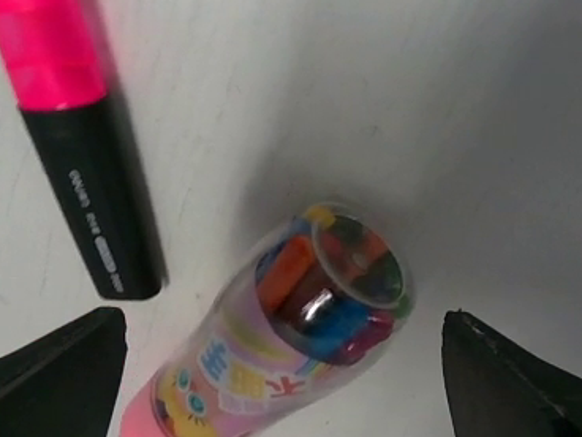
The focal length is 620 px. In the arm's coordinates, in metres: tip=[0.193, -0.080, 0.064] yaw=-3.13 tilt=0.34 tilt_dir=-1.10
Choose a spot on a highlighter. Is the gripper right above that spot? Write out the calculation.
Highlighter: at (35, 16)
Where the gripper would land: (294, 278)
Error right in the picture ≈ -0.071 m
Error up in the picture ≈ 0.061 m
Picture right, in the arm's axes = (cos(yaw), sin(yaw)) = (cos(-3.13), sin(-3.13)) = (-1.000, -0.012)
Picture up, in the arm's axes = (-sin(yaw), cos(yaw)) = (0.012, -1.000)
Move = error right × picture right + error up × picture up = -0.071 × (-1.000, -0.012) + 0.061 × (0.012, -1.000) = (0.072, -0.060) m
New position = tip + move = (0.193, -0.080) + (0.072, -0.060) = (0.265, -0.140) m
Length of the move = √(0.072² + (-0.060)²) = 0.094 m
Lined up (within 0.02 m)? 0.094 ≥ 0.02, so no
